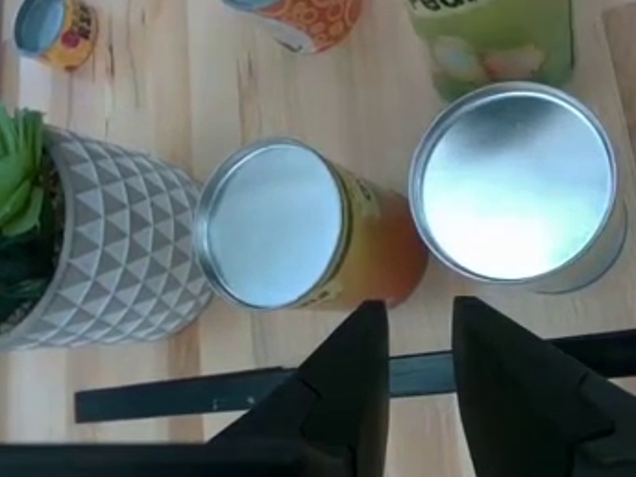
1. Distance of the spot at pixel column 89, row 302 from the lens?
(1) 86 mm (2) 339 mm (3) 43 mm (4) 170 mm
(2) 339 mm
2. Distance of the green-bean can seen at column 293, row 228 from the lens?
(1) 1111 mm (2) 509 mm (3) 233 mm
(3) 233 mm
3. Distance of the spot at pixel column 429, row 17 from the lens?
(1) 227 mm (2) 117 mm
(1) 227 mm
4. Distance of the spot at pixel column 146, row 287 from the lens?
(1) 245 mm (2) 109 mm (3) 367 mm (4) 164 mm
(3) 367 mm
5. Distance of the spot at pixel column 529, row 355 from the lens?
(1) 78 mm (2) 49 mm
(1) 78 mm
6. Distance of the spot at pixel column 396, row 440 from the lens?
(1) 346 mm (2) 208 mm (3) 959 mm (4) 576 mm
(1) 346 mm
